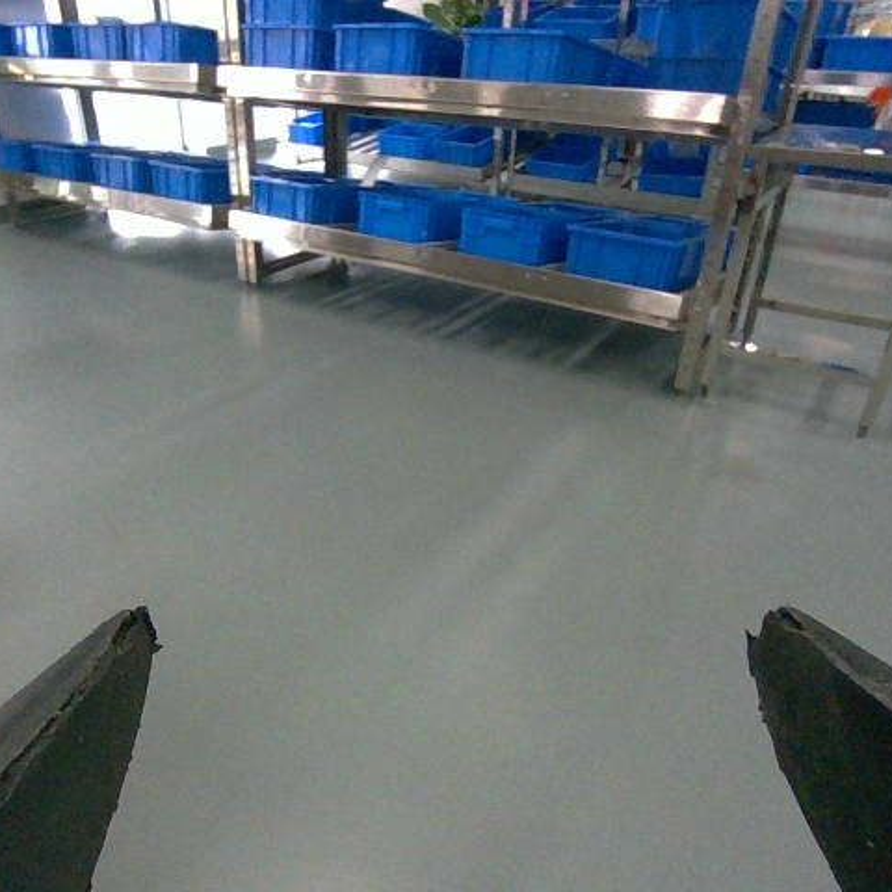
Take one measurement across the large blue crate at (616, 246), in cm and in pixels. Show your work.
Actual span ≈ 41.1 cm
Endpoints: (570, 239), (700, 259)
Span in pixels = √((700 - 570)² + (259 - 239)²) = 132 px
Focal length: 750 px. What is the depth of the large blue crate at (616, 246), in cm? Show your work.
Depth = focal length × actual span / span in pixels = 750 × 41.1 / 132 = 233.5 cm
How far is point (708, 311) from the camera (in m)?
2.299
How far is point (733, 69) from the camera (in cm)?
231.8
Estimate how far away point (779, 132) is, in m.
2.314
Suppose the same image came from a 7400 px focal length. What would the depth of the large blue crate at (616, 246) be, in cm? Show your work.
Depth = focal length × actual span / span in pixels = 7400 × 41.1 / 132 = 2304.1 cm
